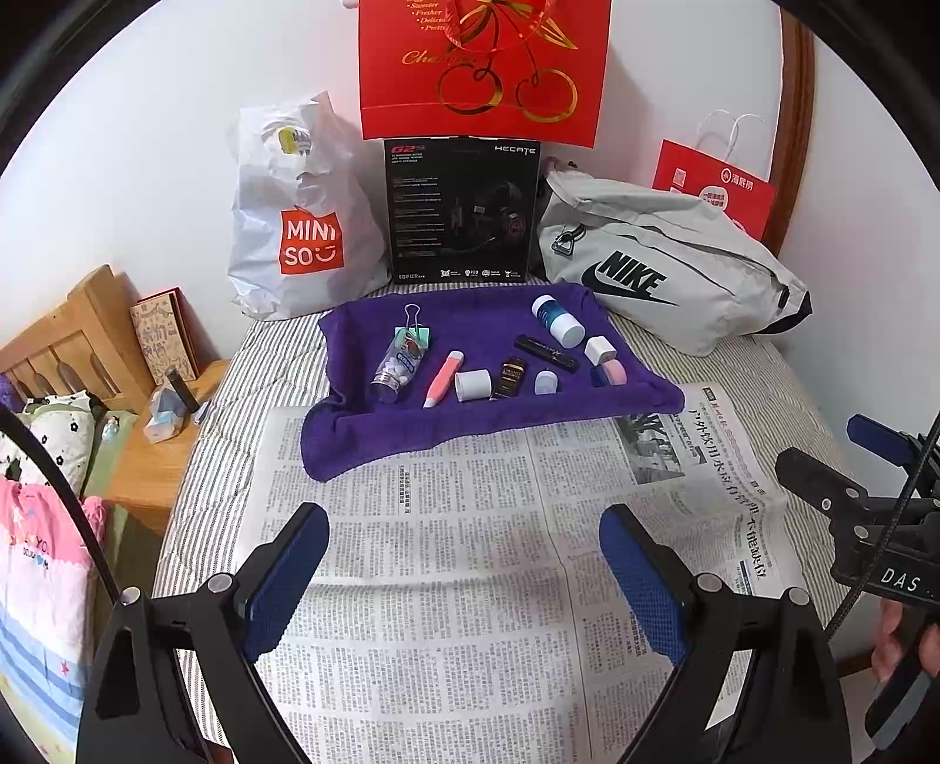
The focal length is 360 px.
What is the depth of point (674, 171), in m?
0.42
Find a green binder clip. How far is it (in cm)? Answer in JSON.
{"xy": [416, 332], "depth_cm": 41.9}
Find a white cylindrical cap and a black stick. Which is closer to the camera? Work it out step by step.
White cylindrical cap: pixel (473, 385), depth ≈ 35.4 cm
Black stick: pixel (547, 352), depth ≈ 40.8 cm
Compare the depths: 35.4 < 40.8
Closer: white cylindrical cap
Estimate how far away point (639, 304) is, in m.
0.45
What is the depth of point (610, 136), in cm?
43.7
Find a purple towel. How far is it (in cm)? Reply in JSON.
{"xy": [365, 435], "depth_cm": 31.6}
